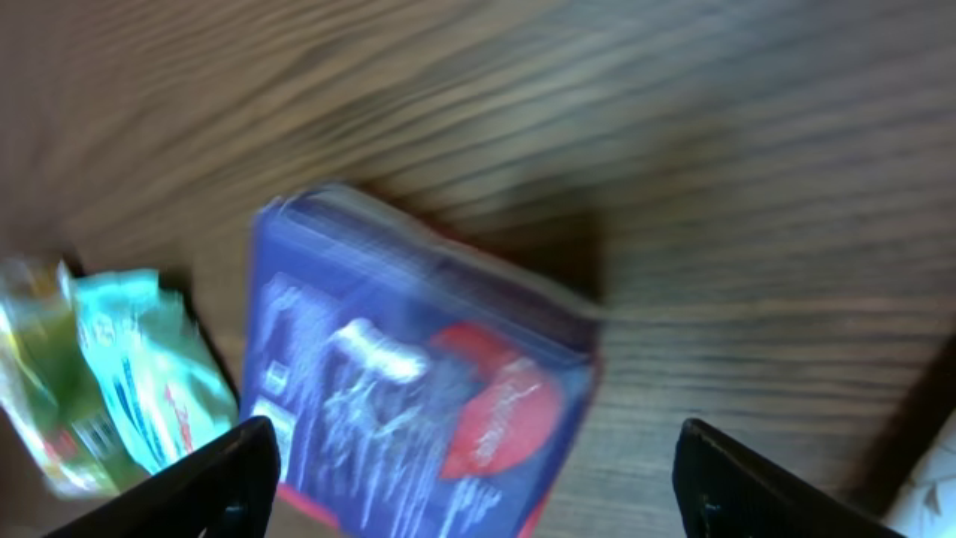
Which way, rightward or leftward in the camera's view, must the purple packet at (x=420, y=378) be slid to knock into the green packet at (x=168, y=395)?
leftward
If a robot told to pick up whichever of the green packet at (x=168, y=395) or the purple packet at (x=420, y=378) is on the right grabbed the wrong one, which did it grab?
the green packet
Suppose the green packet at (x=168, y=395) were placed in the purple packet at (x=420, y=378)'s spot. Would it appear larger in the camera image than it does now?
yes
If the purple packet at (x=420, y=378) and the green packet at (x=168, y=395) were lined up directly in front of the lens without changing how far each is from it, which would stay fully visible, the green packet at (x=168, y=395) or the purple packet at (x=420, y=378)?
the purple packet
